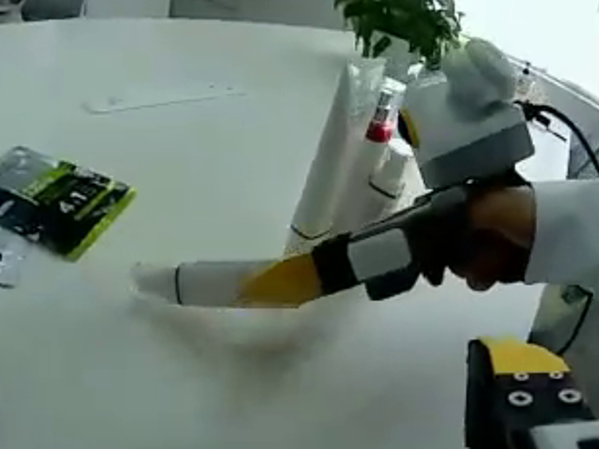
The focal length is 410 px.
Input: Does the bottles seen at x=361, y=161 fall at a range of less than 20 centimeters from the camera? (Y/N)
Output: N
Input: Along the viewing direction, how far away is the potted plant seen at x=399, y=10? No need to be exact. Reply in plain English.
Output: Somewhere near 98 centimeters.
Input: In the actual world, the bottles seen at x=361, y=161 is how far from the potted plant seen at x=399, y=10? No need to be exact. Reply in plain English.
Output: Close to 85 centimeters.
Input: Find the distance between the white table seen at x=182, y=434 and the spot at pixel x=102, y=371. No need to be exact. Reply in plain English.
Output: Roughly 6 centimeters in a straight line.
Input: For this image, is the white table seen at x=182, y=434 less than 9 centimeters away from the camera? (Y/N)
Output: N
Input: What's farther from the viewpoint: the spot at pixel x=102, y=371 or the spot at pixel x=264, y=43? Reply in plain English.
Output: Probably the spot at pixel x=264, y=43.
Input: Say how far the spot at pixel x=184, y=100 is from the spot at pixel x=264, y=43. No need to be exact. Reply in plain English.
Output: Somewhere around 59 centimeters.
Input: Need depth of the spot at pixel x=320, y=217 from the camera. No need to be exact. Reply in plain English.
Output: Approximately 35 centimeters.
